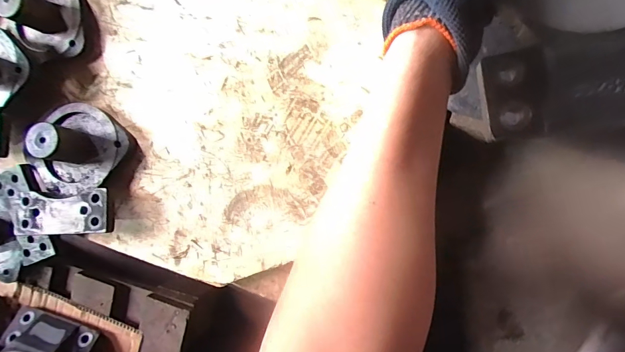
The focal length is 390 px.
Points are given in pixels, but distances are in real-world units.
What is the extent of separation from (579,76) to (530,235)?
0.41m

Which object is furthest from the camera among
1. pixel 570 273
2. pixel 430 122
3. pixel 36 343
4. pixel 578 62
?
pixel 570 273

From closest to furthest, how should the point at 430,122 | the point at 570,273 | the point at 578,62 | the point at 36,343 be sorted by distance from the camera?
1. the point at 430,122
2. the point at 578,62
3. the point at 36,343
4. the point at 570,273

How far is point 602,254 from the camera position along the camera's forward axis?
574 mm

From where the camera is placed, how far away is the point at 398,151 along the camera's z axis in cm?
20.8

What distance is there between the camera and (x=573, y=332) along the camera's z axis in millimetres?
584

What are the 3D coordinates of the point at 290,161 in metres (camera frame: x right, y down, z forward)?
(-0.030, -0.019, 0.521)

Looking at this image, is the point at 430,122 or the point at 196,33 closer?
the point at 430,122

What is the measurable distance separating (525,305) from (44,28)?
822 mm

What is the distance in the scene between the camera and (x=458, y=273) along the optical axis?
1.966 feet

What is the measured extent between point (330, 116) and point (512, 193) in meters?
0.32

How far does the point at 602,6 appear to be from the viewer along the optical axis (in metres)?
0.24

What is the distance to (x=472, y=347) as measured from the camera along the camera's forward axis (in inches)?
23.66

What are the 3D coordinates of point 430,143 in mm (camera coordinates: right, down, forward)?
(69, -19, 226)

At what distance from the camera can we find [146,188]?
538mm

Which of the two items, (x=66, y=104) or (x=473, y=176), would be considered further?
(x=473, y=176)

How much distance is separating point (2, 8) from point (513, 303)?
0.83m

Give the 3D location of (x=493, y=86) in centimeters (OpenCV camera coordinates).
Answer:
(13.1, -6.5, 28.0)

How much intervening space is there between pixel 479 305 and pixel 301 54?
46.1 cm

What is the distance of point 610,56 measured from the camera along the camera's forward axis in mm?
246

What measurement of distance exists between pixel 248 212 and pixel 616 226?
0.54m

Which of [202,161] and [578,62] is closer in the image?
[578,62]

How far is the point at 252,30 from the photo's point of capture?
528 mm
